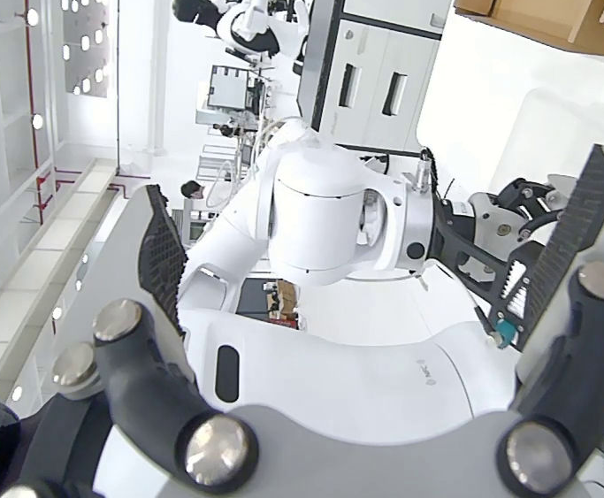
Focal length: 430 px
From the lens, the spot at (x=365, y=411) is about 0.5 m away.
Out of the spot at (x=461, y=6) and the spot at (x=173, y=153), the one further from the camera is the spot at (x=173, y=153).
The spot at (x=173, y=153) and the spot at (x=142, y=122) are 0.6 m apart.
